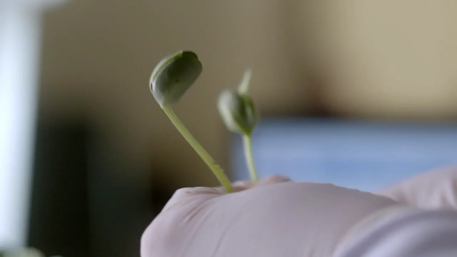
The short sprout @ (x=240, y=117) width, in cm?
1.4 cm.
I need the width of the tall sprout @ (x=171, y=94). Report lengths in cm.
1.8 cm.
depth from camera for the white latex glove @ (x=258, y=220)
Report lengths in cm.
21.4 cm.
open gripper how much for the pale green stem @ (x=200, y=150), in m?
0.003 m.
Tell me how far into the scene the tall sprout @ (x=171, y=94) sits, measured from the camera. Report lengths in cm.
21.4 cm.
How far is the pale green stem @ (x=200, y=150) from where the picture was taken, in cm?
23.3 cm.
